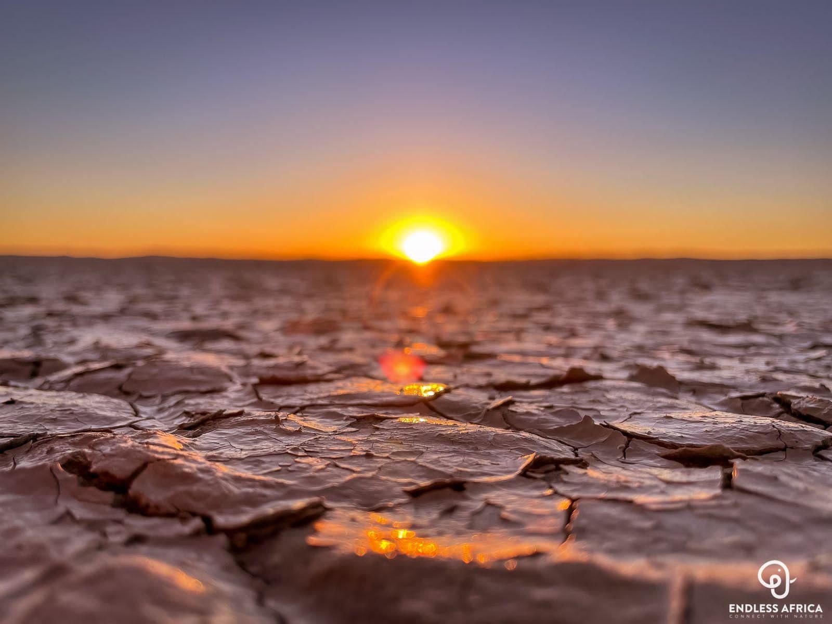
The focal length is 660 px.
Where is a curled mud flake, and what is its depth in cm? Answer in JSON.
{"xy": [704, 455], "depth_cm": 37.6}
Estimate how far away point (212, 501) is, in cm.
31.1
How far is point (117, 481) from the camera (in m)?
0.32
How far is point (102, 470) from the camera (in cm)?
33.1
